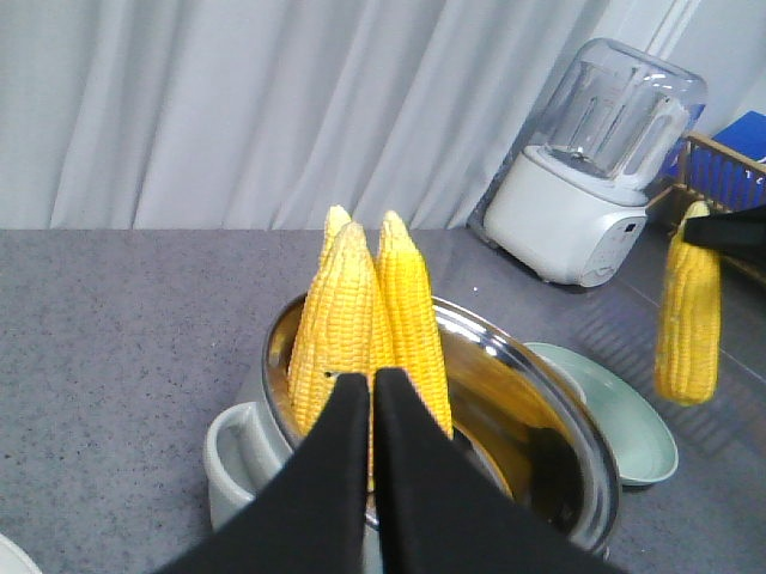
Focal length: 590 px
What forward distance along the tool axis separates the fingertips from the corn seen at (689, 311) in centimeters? 32.0 cm
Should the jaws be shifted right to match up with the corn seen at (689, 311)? Yes
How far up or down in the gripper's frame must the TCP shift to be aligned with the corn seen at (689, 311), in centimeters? Down by 13.7 cm
